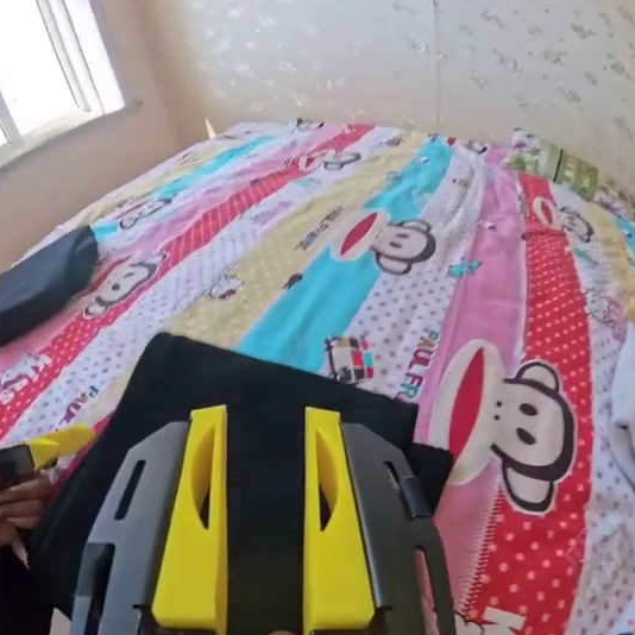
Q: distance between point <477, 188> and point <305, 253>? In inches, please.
Just about 23.2 inches.
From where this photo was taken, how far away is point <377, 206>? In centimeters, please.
69.9 centimeters or so.
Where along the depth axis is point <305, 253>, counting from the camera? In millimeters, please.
About 554 millimeters from the camera.
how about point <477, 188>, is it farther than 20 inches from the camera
Yes
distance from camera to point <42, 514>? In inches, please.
I'd say 8.4 inches.
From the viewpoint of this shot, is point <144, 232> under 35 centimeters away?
No
